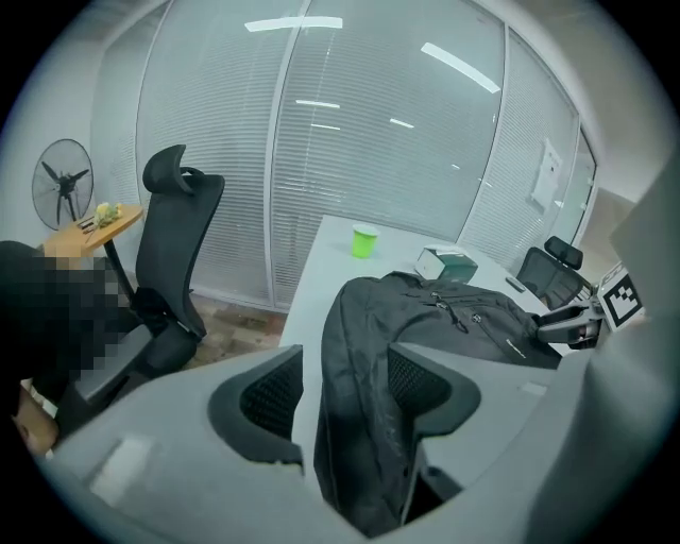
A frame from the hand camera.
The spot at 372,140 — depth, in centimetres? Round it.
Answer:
It's 58 cm away.
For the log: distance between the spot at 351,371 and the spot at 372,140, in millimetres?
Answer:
It comes to 810 mm.
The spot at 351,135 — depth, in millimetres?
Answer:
Looks like 573 mm.
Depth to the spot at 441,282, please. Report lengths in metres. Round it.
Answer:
About 0.30 m from the camera.
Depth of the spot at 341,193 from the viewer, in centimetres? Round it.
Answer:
Somewhere near 71 cm.
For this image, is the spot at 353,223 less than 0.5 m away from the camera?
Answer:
No.
